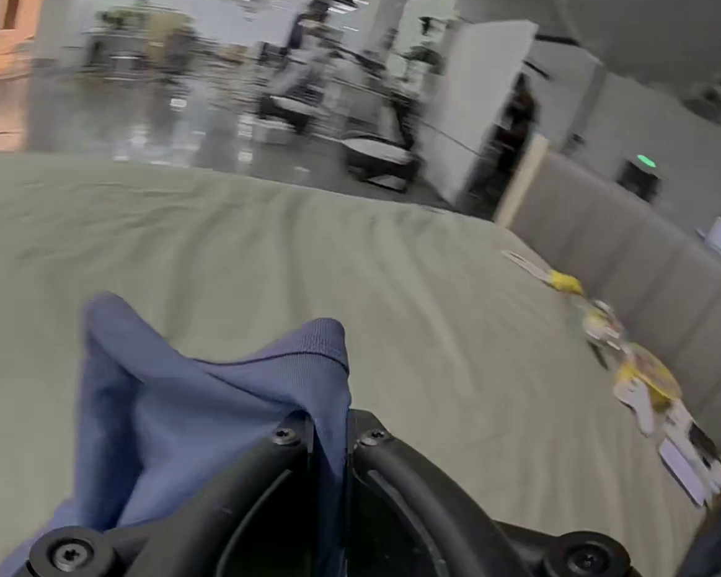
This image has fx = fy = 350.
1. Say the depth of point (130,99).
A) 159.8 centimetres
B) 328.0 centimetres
B) 328.0 centimetres
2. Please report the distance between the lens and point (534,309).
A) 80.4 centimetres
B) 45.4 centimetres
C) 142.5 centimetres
A) 80.4 centimetres
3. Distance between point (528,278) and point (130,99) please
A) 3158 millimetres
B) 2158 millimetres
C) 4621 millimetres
C) 4621 millimetres
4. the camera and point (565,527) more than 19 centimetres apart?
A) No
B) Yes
B) Yes
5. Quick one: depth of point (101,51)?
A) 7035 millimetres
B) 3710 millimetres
B) 3710 millimetres
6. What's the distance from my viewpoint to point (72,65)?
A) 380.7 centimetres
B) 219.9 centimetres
A) 380.7 centimetres
